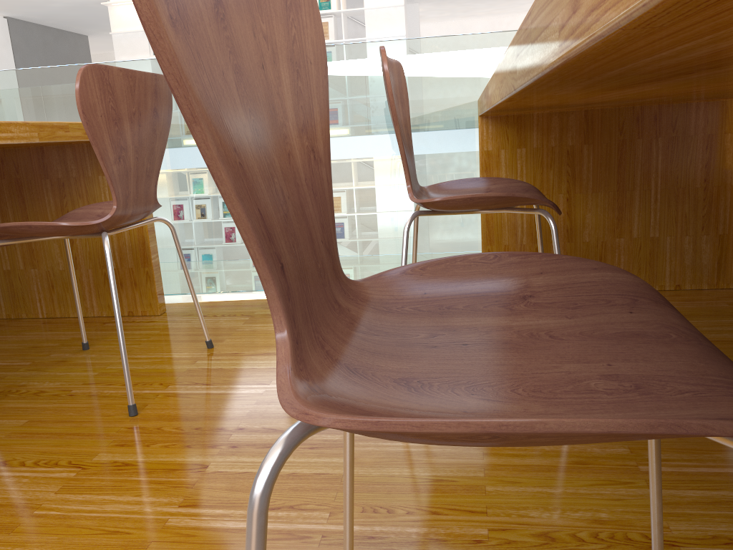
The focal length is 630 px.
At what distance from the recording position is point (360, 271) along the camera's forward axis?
2098 millimetres

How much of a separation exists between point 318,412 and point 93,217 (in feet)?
4.61

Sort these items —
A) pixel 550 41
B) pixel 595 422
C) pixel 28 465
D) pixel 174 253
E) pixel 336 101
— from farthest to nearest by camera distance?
pixel 174 253, pixel 336 101, pixel 28 465, pixel 550 41, pixel 595 422

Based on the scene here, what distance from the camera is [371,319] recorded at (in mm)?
545

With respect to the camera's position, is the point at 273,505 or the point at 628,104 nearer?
the point at 273,505

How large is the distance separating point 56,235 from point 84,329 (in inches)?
19.4

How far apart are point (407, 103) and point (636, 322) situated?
113 centimetres

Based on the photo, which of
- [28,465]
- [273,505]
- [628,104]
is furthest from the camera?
[628,104]

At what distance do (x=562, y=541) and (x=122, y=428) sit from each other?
33.1 inches

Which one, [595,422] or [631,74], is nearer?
[595,422]

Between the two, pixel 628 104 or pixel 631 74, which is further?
pixel 628 104

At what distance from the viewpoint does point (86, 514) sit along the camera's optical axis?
37.6 inches

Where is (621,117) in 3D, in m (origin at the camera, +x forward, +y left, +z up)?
(1.85, -0.74, 0.46)

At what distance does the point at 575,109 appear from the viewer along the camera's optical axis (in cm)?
181

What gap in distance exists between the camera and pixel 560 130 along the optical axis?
188cm

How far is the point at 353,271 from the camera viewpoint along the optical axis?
2.10m

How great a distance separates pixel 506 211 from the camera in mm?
1383

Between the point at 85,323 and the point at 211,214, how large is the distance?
0.52 meters

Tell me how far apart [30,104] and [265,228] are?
79.7 inches

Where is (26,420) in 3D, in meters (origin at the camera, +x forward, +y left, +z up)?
(1.31, 0.70, -0.30)

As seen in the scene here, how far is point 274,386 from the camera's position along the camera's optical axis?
140 centimetres

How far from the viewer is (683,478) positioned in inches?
37.2

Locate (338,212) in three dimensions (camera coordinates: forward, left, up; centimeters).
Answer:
(206, 9, 20)
